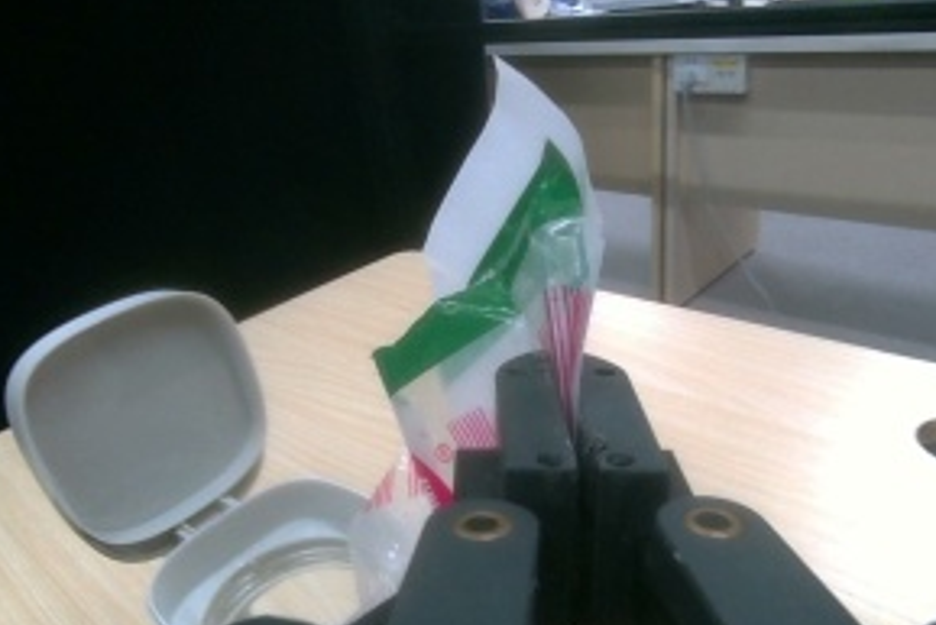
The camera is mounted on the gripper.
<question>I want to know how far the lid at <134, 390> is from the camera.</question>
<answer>Somewhere near 0.222 metres.</answer>
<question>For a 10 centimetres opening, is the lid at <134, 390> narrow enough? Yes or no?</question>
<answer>yes</answer>
